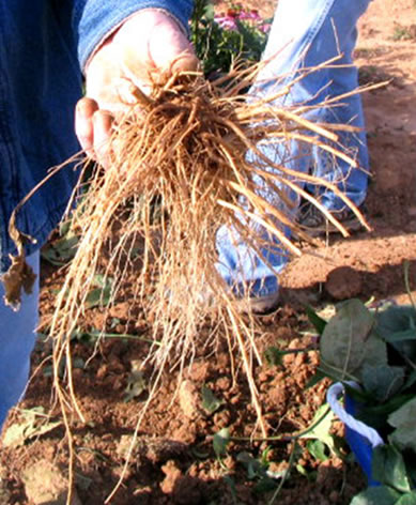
**Question:** Is the green leaf at (351,341) out past 70 cm from the camera?
**Answer:** yes

**Question:** the blue plastic object at (355,428) further than 200 cm from cam
**Answer:** no

**Question:** Estimate how far from the lens the shoe at (323,224) is. (Unit: centimetres) Round it.
**Answer:** 195 cm

**Question:** Okay, the rock at (343,282) versus the spot at (211,137): which one's closer to the camera?
**Answer:** the spot at (211,137)

**Question:** Could you estimate how far the spot at (409,173) is from the camera? (Unit: centimetres) Round it.
**Answer:** 209 cm

